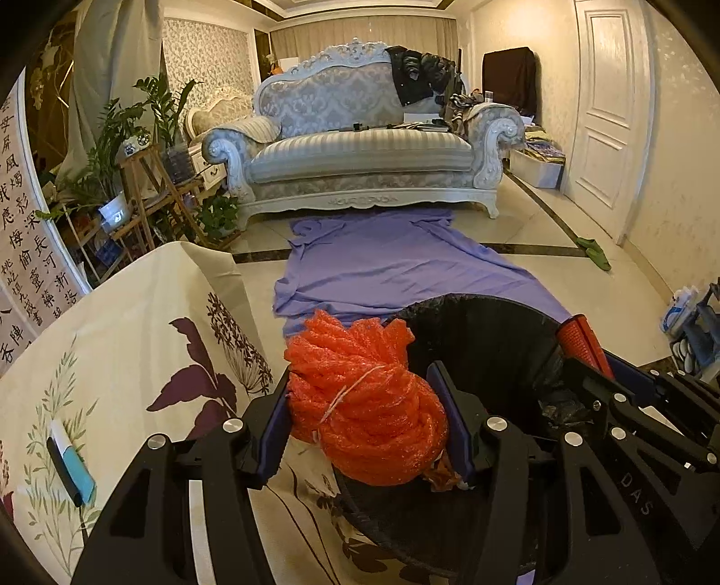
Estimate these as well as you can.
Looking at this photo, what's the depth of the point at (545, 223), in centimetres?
approximately 150.1 centimetres

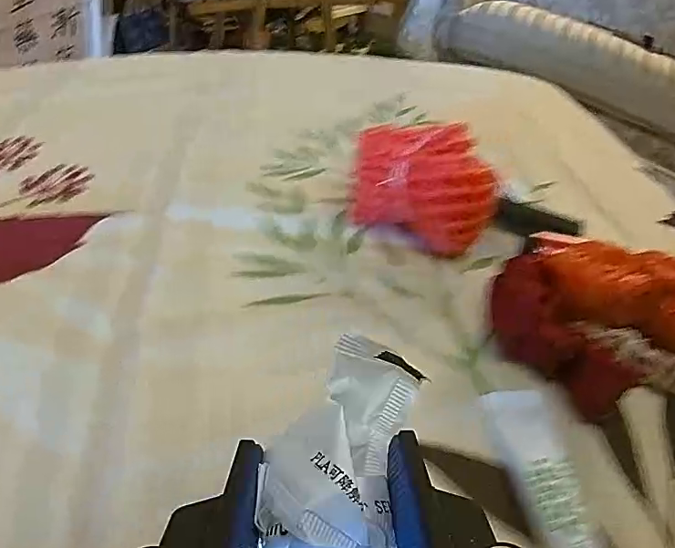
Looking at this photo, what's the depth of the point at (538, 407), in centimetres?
approximately 18.7 centimetres

